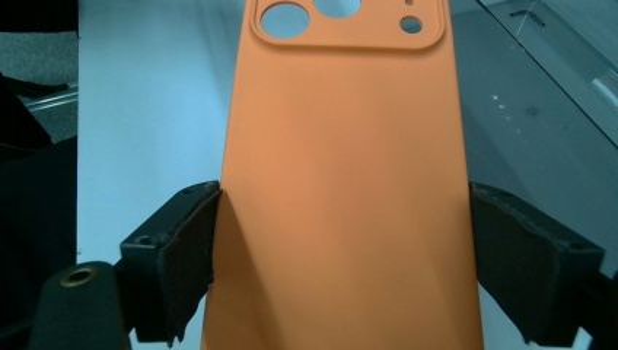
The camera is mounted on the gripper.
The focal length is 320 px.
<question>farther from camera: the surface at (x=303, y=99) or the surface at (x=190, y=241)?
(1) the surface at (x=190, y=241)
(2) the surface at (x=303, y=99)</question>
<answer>2</answer>
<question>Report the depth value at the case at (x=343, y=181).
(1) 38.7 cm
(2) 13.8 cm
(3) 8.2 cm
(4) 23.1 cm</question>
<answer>3</answer>
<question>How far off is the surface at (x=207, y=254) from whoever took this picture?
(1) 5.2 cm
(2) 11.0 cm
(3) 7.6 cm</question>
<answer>3</answer>
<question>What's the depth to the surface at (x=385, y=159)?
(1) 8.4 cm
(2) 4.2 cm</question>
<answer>1</answer>
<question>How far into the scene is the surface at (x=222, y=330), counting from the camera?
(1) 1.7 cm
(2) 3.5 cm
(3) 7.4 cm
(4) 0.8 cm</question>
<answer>3</answer>
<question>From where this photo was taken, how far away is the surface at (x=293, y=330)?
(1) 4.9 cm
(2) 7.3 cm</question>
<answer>2</answer>
